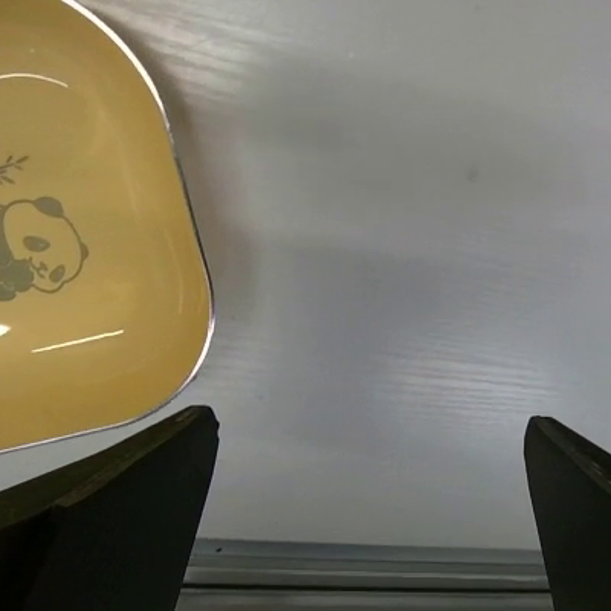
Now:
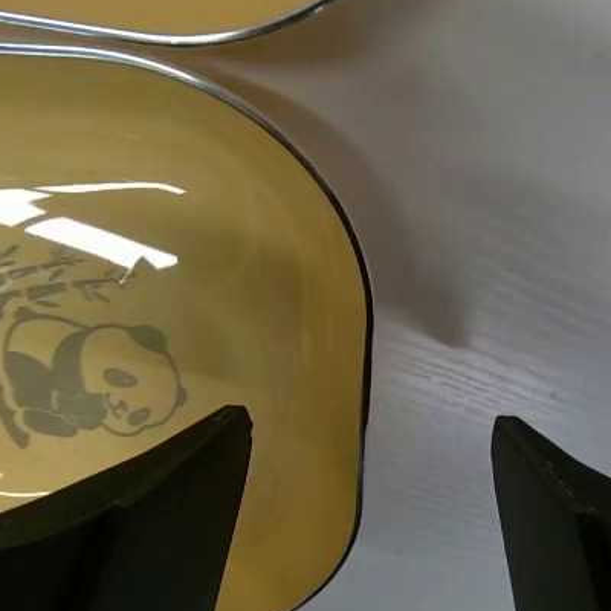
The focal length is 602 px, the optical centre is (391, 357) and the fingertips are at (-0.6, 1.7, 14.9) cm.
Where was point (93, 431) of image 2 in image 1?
[27, 292]
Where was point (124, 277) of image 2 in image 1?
[20, 161]
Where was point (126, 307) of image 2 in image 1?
[27, 185]
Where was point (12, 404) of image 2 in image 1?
out of view
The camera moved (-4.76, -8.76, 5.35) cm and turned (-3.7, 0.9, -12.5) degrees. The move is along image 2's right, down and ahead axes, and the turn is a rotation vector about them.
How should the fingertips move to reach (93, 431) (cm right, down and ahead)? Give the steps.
In image 1: (27, 292)
Lens distortion: small
With the camera's turn undone = (27, 292) rotated by (3.7, -0.9, 12.5) degrees = (37, 171)
Shift in y = 171 − 431 = -260 px
Pixels from centre = 171 − 357 = -186 px
Depth = (focal length × move down − pixels from centre × move ahead) ÷ shift = (602 × (-8.76) − (-186) × 5.35) ÷ (-260) = (-5273.52 − (-995.1)) ÷ (-260) = -4278.42 ÷ (-260) = 16.5 cm
Right of the camera = (x − centre x) × depth ÷ focal length = (93 − 391) × 16.5 ÷ 602 = -8.2 cm
Down from the camera = (y − centre y) × depth ÷ focal length = (431 − 357) × 16.5 ÷ 602 = 2.0 cm
From the fingertips = (right, down, depth) − fingertips = (-8.2, 2.0, 16.5) − (-0.6, 1.7, 14.9) = (-7.6, 0.3, 1.6) cm
Between the fingers? no
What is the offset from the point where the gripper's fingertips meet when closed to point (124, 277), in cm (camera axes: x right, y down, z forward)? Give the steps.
In image 1: (20, 161)
Lens distortion: small
With the camera's turn undone = (20, 161) rotated by (3.7, -0.9, 12.5) degrees = (54, 35)
Shift in y = 35 − 277 = -242 px
Pixels from centre = 35 − 357 = -322 px
Depth = (focal length × move down − pixels from centre × move ahead) ÷ shift = (602 × (-8.76) − (-322) × 5.35) ÷ (-242) = (-5273.52 − (-1722.7)) ÷ (-242) = -3550.82 ÷ (-242) = 14.7 cm
Right of the camera = (x − centre x) × depth ÷ focal length = (124 − 391) × 14.7 ÷ 602 = -6.5 cm
Down from the camera = (y − centre y) × depth ÷ focal length = (277 − 357) × 14.7 ÷ 602 = -2.0 cm
From the fingertips = (right, down, depth) − fingertips = (-6.5, -2.0, 14.7) − (-0.6, 1.7, 14.9) = (-5.9, -3.7, -0.2) cm
Between the fingers? no
